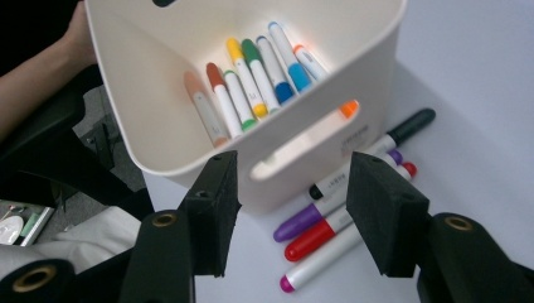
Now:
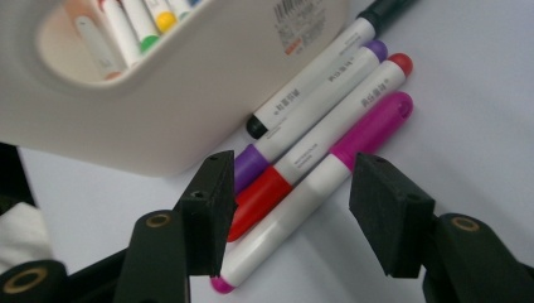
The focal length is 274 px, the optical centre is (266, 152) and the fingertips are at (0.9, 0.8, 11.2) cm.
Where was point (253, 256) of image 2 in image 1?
[307, 273]
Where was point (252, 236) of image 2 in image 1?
[307, 260]
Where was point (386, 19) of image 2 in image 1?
[403, 138]
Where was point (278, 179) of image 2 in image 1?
[327, 228]
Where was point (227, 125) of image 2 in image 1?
[298, 190]
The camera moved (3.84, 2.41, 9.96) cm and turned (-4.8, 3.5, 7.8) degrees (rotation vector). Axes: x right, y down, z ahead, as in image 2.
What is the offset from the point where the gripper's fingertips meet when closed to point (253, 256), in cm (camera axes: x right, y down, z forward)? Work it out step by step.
In image 1: (307, 273)
Lens distortion: small
Without the rotation = (307, 273) rotated by (4.8, -3.5, -7.8) degrees = (303, 240)
Shift in x = 303 - 253 = 50 px
Pixels from centre = 303 - 266 = 37 px
Depth = (focal length * move right - pixels from centre * move ahead) / shift = (274 * 3.84 - 37 * 9.96) / 50 = (1052.16 - 368.52) / 50 = 683.64 / 50 = 13.7 cm
Right of the camera = (x - centre x) * depth / focal length = (253 - 266) * 13.7 / 274 = -0.7 cm
Down from the camera = (y - centre y) * depth / focal length = (256 - 152) * 13.7 / 274 = 5.2 cm
Offset = (right, down, depth) - fingertips = (-0.7, 5.2, 13.7) - (0.9, 0.8, 11.2) = (-1.6, 4.4, 2.5) cm
Between the fingers? no
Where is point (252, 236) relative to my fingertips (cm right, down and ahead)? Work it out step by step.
In image 1: (307, 260)
Lens distortion: small
Without the rotation = (307, 260) rotated by (4.8, -3.5, -7.8) degrees = (301, 228)
Shift in x = 301 - 252 = 49 px
Pixels from centre = 301 - 266 = 35 px
Depth = (focal length * move right - pixels from centre * move ahead) / shift = (274 * 3.84 - 35 * 9.96) / 49 = (1052.16 - 348.6) / 49 = 703.56 / 49 = 14.4 cm
Right of the camera = (x - centre x) * depth / focal length = (252 - 266) * 14.4 / 274 = -0.7 cm
Down from the camera = (y - centre y) * depth / focal length = (236 - 152) * 14.4 / 274 = 4.4 cm
Offset = (right, down, depth) - fingertips = (-0.7, 4.4, 14.4) - (0.9, 0.8, 11.2) = (-1.6, 3.6, 3.2) cm
Between the fingers? no
